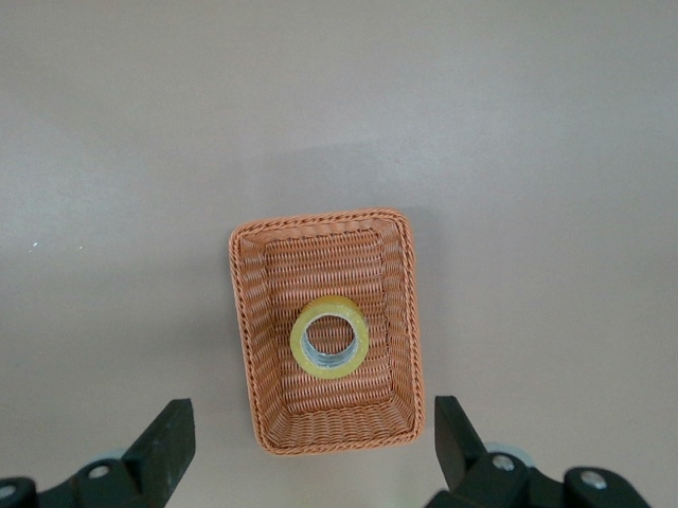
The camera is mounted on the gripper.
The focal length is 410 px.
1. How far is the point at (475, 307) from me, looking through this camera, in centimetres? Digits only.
61.5
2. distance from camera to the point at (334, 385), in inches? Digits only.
24.9
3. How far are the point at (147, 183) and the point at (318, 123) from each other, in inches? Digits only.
10.3
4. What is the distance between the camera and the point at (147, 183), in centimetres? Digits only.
59.3
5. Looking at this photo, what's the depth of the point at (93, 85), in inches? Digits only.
22.6
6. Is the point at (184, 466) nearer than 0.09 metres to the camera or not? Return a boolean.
False
